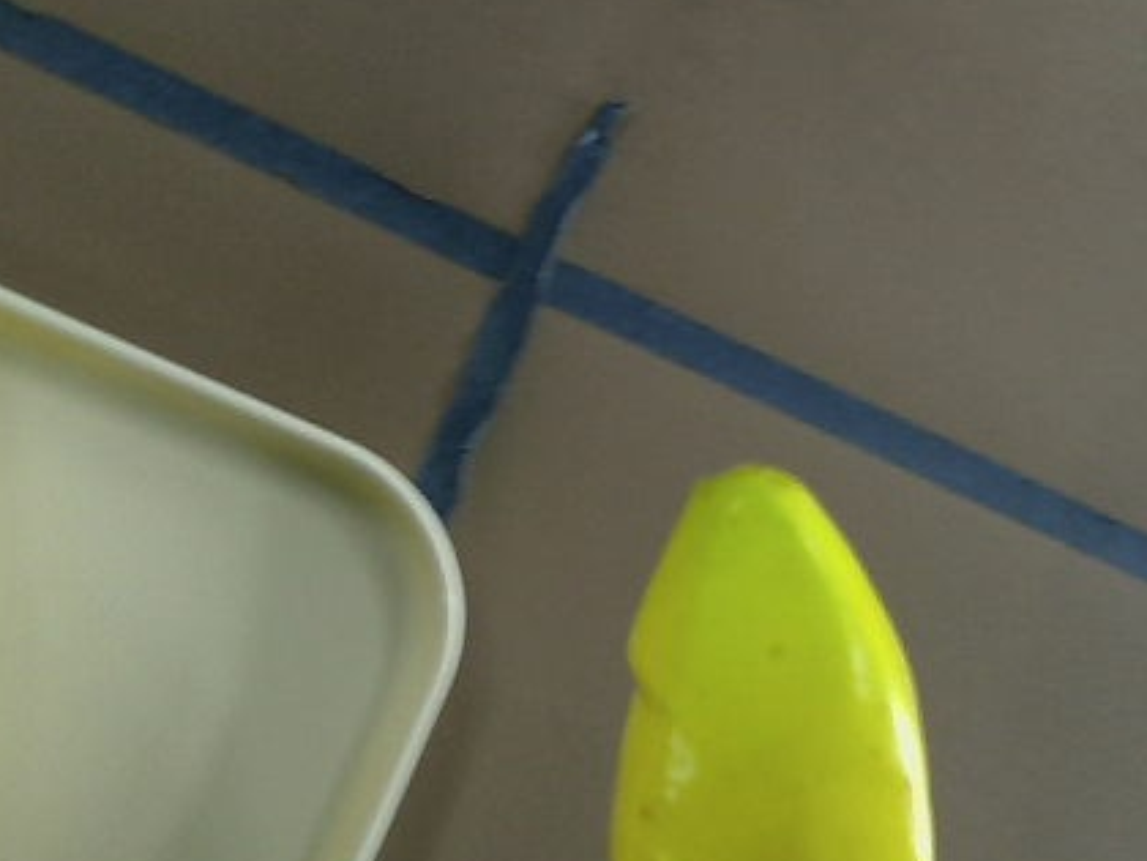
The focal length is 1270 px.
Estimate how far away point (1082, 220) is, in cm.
27.9
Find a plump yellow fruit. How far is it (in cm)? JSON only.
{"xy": [771, 824], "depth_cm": 13.4}
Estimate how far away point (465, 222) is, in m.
0.250
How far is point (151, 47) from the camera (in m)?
0.237
